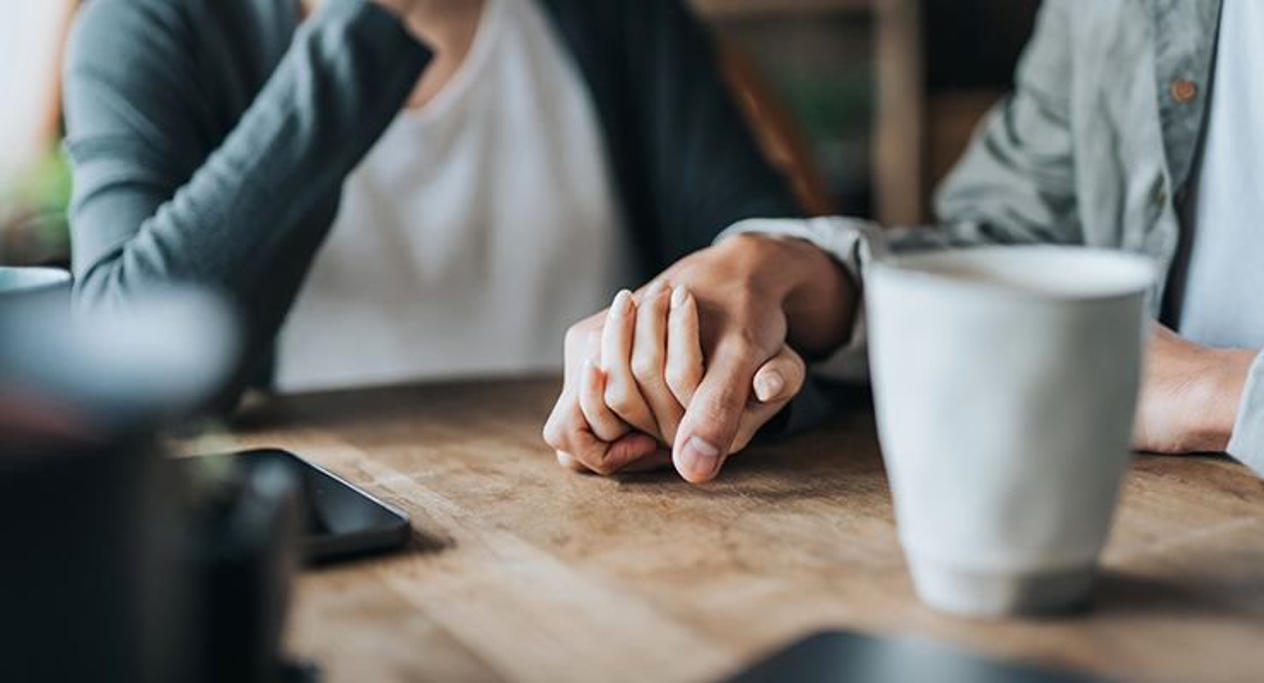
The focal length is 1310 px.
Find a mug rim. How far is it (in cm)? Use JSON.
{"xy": [1020, 251], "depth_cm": 41.9}
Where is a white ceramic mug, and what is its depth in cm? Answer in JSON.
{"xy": [1005, 417], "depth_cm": 37.5}
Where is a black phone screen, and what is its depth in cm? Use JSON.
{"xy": [323, 497], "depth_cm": 51.3}
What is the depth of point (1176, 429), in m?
0.560
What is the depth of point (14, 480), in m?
0.309
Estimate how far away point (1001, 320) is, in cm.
36.7
